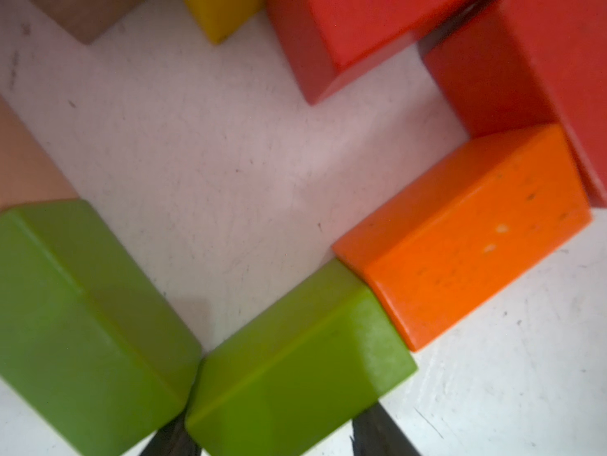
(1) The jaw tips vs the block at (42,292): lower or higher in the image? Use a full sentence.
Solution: In the image, the jaw tips appear lower than the block at (42,292).
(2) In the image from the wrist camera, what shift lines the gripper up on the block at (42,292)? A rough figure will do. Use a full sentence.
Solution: The gripper is lined up with the block at (42,292) once it moves 5cm to the left and 5cm up.
